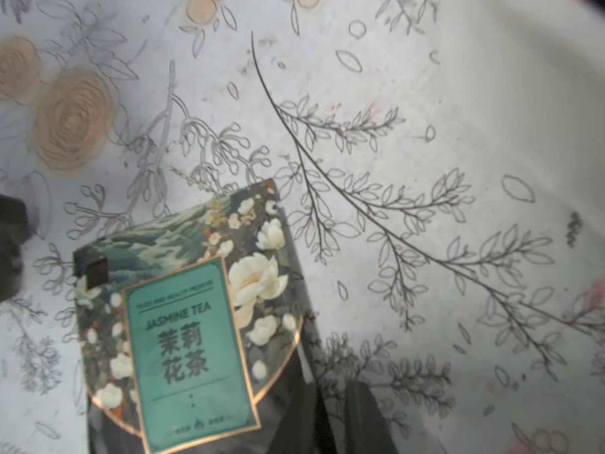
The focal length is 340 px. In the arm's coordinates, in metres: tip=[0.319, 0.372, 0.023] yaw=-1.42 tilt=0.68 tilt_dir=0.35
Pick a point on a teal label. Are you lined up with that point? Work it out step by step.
Teal label: at (195, 405)
Where the gripper would land if lowered vertically: (335, 393)
Offset right in the image ≈ -0.043 m
Offset up in the image ≈ -0.005 m
Image right, in the arm's axes = (cos(yaw), sin(yaw)) = (cos(-1.42), sin(-1.42)) = (0.150, -0.989)
Image up, in the arm's axes = (-sin(yaw), cos(yaw)) = (0.989, 0.150)
Move = offset right × image right + offset up × image up = -0.043 × (0.150, -0.989) + (-0.005) × (0.989, 0.150) = (-0.011, 0.042) m
New position = tip + move = (0.319, 0.372) + (-0.011, 0.042) = (0.308, 0.414) m
Distance to move = √((-0.011)² + 0.042²) = 0.043 m
Lined up (within 0.02 m)? 0.043 ≥ 0.02, so no
